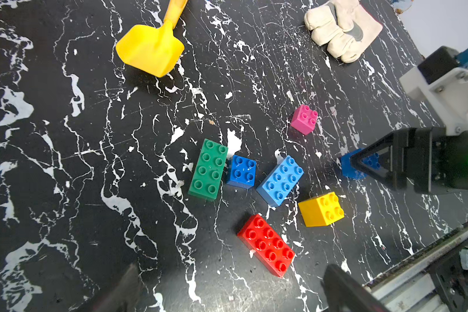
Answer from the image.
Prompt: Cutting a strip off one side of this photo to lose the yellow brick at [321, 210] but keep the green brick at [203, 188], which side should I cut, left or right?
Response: Right.

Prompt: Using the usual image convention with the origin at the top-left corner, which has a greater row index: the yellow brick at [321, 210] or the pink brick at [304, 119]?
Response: The yellow brick.

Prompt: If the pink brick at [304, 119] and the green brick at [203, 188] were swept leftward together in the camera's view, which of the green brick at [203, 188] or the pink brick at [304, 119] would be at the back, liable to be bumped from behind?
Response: The pink brick.

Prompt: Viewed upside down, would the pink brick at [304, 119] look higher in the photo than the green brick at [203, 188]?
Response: No.

